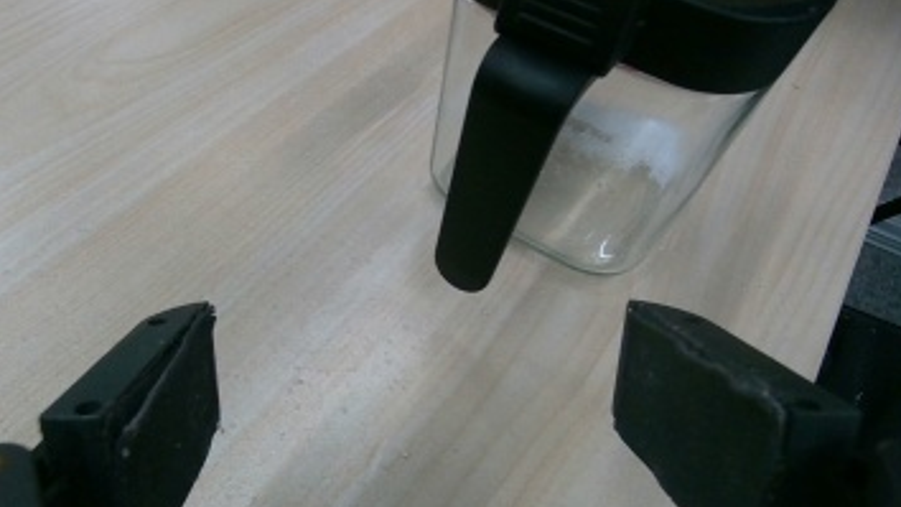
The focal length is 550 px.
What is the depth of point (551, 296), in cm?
16.3
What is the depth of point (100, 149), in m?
0.191
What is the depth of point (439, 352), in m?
0.153
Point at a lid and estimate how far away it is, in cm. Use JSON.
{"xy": [721, 36], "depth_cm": 9.8}
